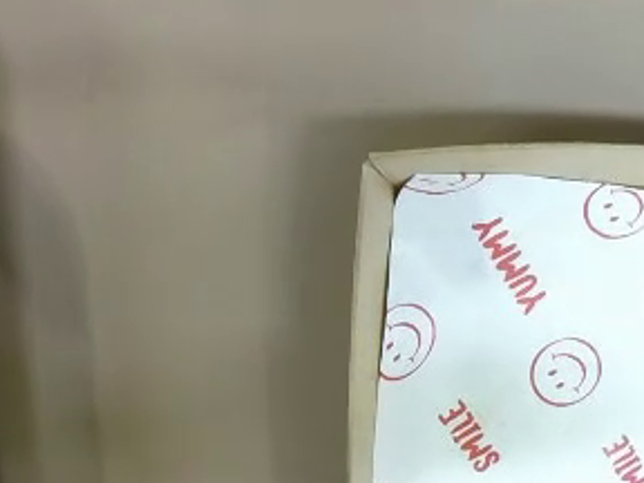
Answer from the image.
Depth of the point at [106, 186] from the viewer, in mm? About 178 millimetres from the camera.
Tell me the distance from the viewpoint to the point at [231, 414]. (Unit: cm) Estimated at 18.9 centimetres.
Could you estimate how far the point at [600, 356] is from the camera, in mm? Estimated at 185 millimetres.
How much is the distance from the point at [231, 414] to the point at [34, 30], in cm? Around 10.0 centimetres, point to point.
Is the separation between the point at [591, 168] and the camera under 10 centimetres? No
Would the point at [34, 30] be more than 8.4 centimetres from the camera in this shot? Yes
